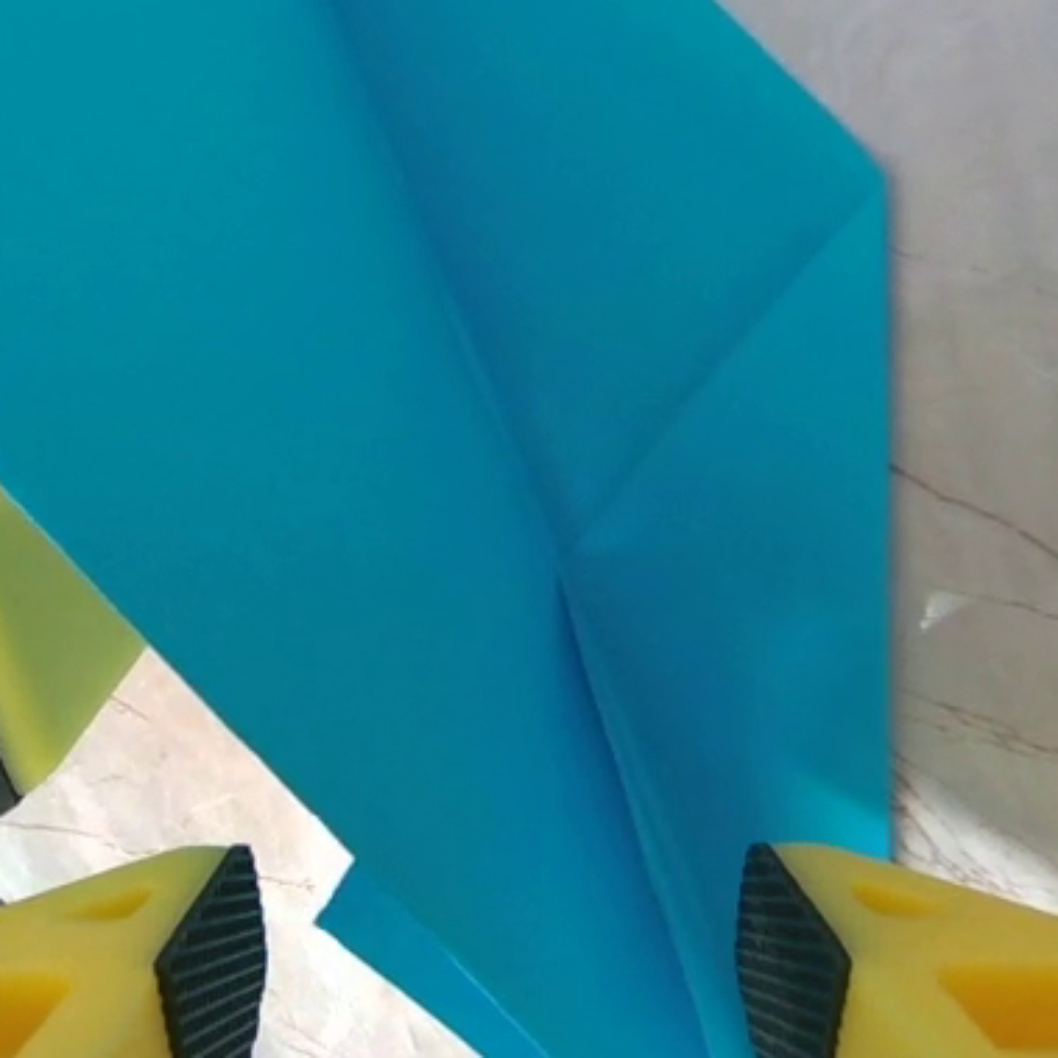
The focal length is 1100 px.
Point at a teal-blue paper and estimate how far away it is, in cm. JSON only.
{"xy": [330, 216], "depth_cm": 10.5}
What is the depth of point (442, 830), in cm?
10.7
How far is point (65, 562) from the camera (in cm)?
11.9
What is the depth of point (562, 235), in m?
0.105
